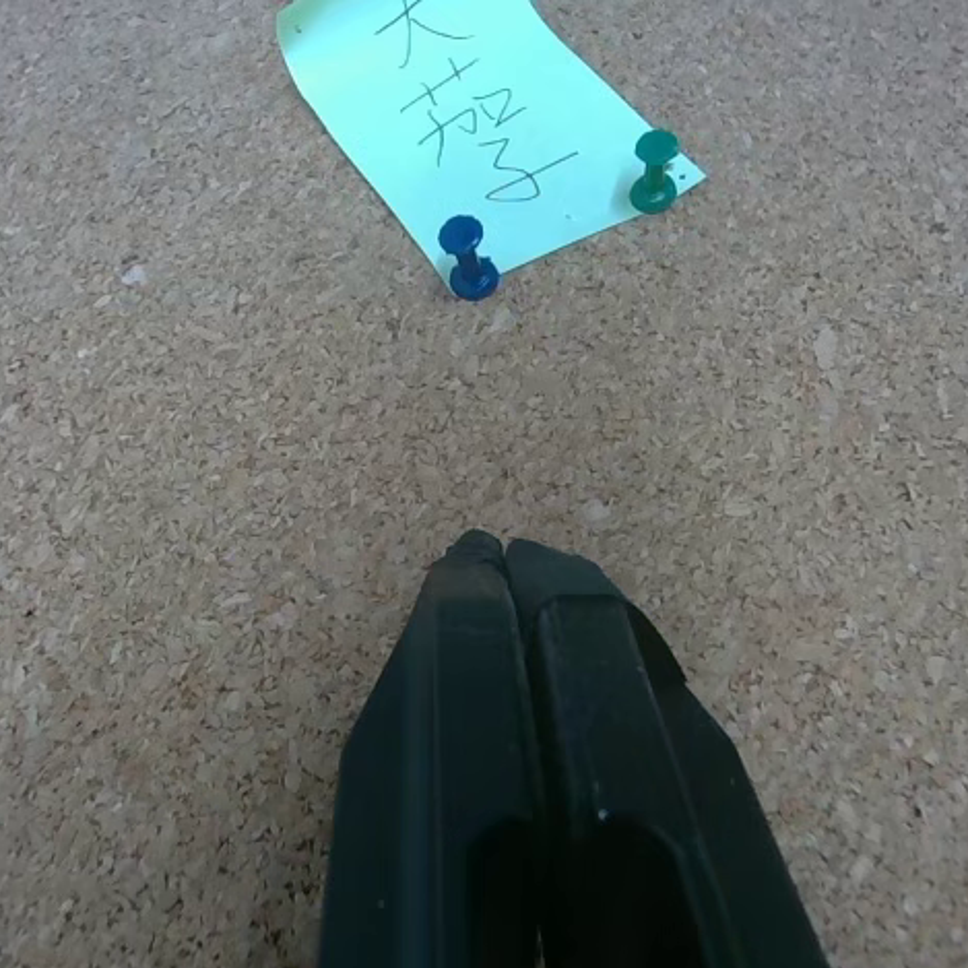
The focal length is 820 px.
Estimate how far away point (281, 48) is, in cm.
16.4
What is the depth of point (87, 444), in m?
0.118
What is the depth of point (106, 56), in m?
0.165
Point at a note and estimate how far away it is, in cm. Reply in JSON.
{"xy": [477, 116], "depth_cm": 15.1}
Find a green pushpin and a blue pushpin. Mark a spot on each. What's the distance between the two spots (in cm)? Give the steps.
Green pushpin: pixel (657, 178), depth ≈ 13.5 cm
Blue pushpin: pixel (473, 261), depth ≈ 12.4 cm
Gap across the image ≈ 3.6 cm
Depth gap = 13.5 − 12.4 = 1.1 cm
Distance = √(gap across the image² + depth gap²) = √(3.6² + 1.1²) = 3.8 cm
